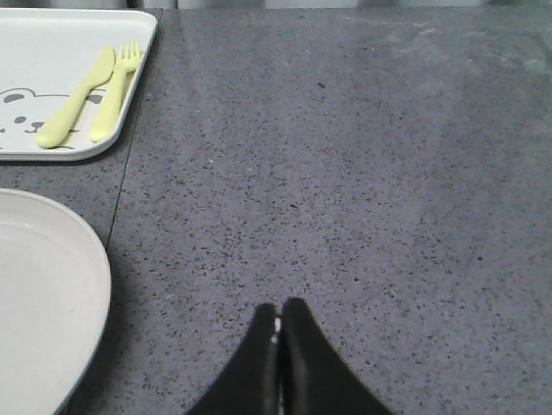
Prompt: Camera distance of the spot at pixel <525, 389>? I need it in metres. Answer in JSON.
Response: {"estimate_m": 0.248}

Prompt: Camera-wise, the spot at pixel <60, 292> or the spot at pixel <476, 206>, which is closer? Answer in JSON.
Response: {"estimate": "spot at pixel <60, 292>"}

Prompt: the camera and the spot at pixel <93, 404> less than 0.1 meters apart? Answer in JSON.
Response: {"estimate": false}

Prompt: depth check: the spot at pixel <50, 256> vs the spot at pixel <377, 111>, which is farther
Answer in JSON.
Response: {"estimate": "spot at pixel <377, 111>"}

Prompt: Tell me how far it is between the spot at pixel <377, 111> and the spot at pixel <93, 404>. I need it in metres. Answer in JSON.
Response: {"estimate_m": 0.326}

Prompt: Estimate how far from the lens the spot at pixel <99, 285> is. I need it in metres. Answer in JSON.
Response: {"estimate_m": 0.262}

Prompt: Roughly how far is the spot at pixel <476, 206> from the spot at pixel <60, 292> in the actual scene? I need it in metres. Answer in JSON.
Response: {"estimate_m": 0.281}

